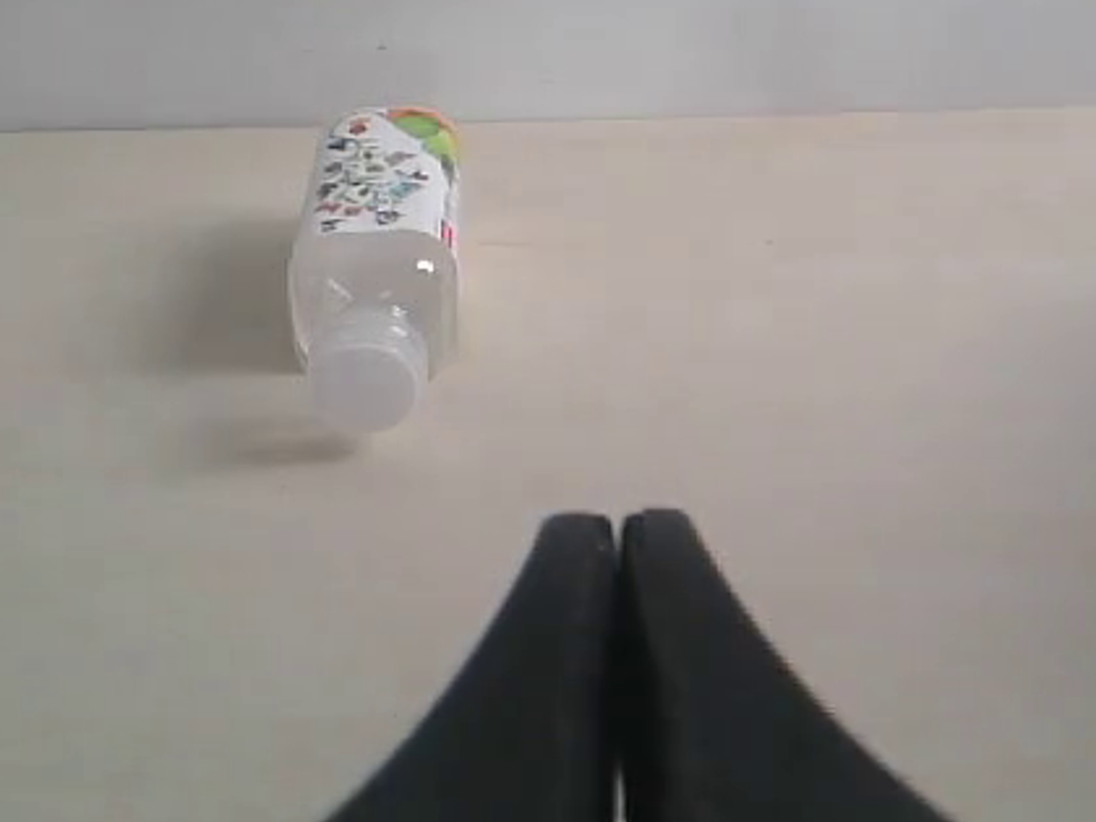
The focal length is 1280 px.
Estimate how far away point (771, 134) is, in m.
0.685
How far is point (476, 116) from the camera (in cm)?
70.7
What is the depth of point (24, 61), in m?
0.687
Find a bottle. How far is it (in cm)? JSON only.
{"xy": [377, 272], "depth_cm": 44.8}
